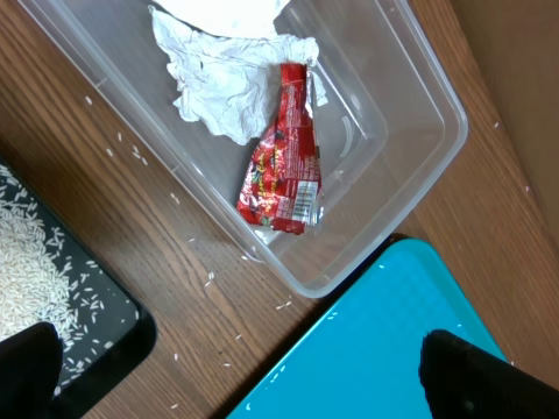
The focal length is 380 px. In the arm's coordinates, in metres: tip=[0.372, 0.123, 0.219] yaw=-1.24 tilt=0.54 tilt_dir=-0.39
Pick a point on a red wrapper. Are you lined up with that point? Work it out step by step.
Red wrapper: at (278, 199)
Where the gripper would land: (137, 236)
Error right in the picture ≈ 0.110 m
Error up in the picture ≈ 0.030 m
Picture right, in the arm's axes = (cos(yaw), sin(yaw)) = (cos(-1.24), sin(-1.24)) = (0.325, -0.946)
Picture up, in the arm's axes = (-sin(yaw), cos(yaw)) = (0.946, 0.325)
Move = error right · picture right + error up · picture up = 0.110 · (0.325, -0.946) + 0.030 · (0.946, 0.325) = (0.064, -0.094) m
New position = tip + move = (0.372, 0.123) + (0.064, -0.094) = (0.436, 0.029) m
Length of the move = √(0.064² + (-0.094)²) = 0.114 m
Lined up (within 0.02 m)? 0.114 ≥ 0.02, so no
